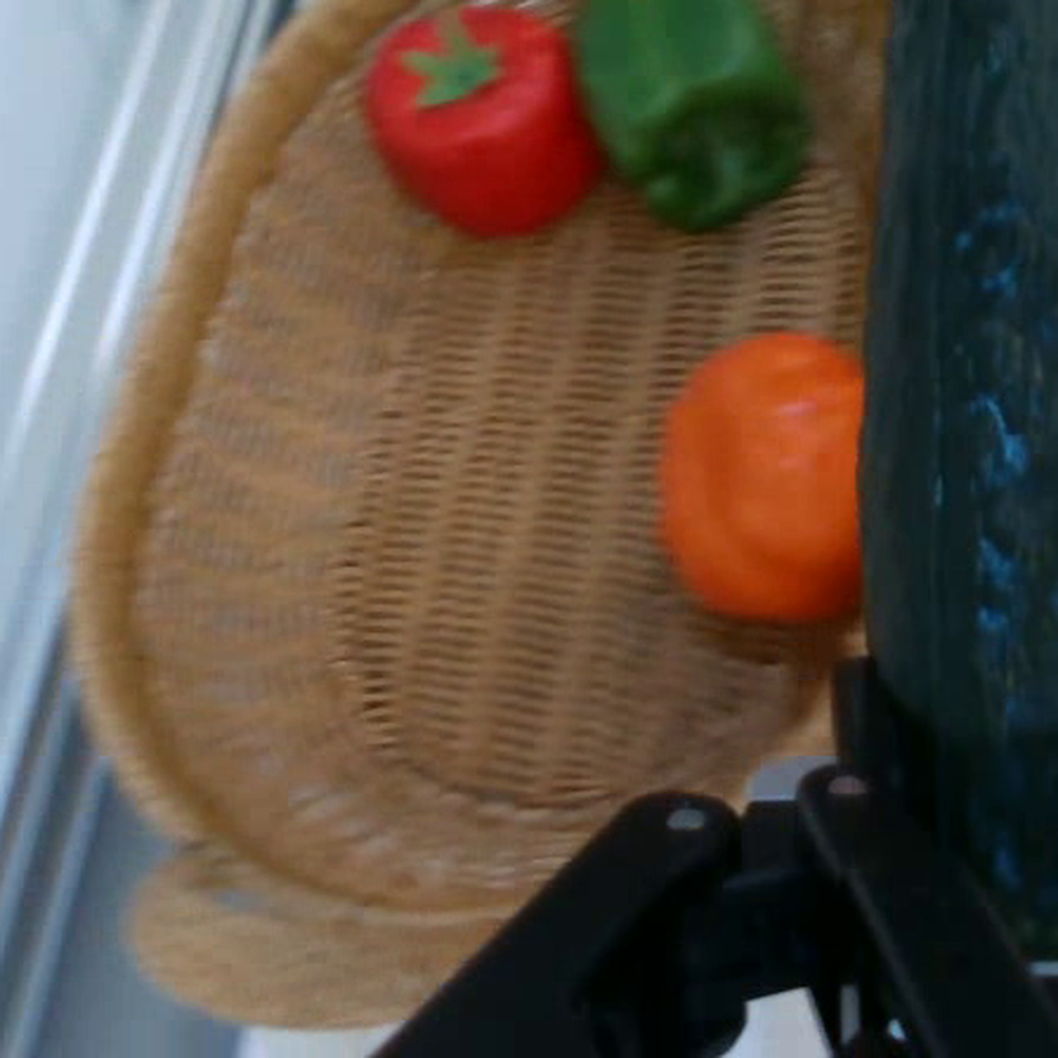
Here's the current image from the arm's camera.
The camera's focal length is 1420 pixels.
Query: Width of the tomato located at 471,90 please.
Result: 70 mm
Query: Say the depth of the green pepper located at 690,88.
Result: 450 mm
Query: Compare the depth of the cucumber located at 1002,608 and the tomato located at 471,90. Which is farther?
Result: the tomato
